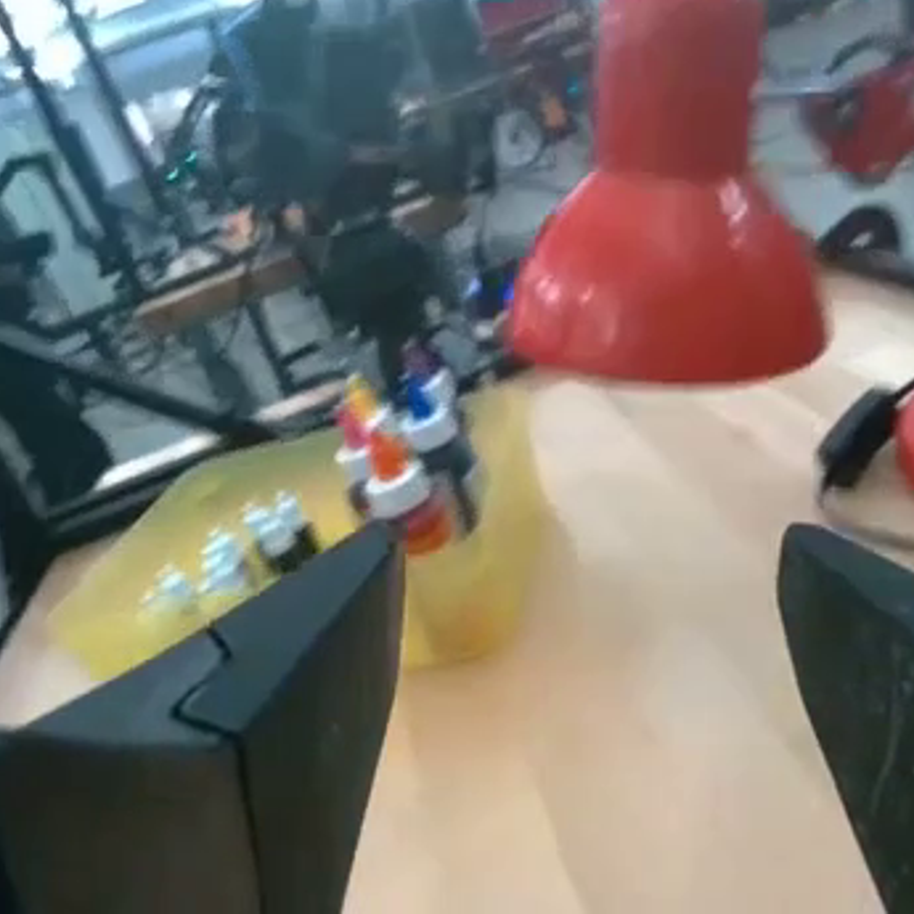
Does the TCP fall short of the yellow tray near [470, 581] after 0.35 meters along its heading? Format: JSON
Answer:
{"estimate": false}
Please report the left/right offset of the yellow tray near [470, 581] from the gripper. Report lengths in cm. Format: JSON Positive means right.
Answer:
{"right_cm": -3.0}
